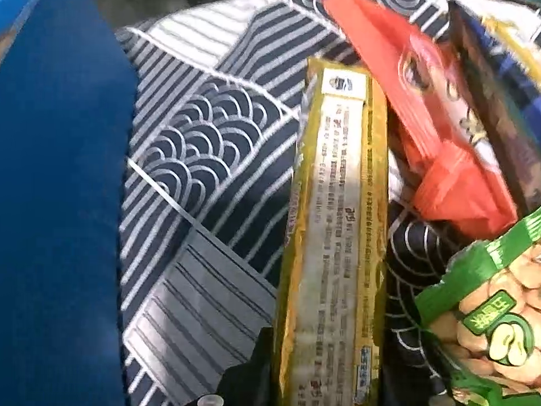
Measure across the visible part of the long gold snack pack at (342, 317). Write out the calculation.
Real span ≈ 3.2 cm
Edges: (276, 308), (382, 323)
Span in pixels = √((382 − 276)² + (323 − 308)²) = 107 px
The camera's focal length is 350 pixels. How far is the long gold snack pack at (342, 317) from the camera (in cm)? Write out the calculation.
Depth = focal length × real span / span in pixels = 350 × 3.2 / 107 = 10.5 cm
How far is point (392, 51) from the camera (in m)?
0.12
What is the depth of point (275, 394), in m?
0.09
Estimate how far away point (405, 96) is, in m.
0.12
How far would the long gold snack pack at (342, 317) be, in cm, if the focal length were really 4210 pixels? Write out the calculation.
Depth = focal length × real span / span in pixels = 4210 × 3.2 / 107 = 125.9 cm
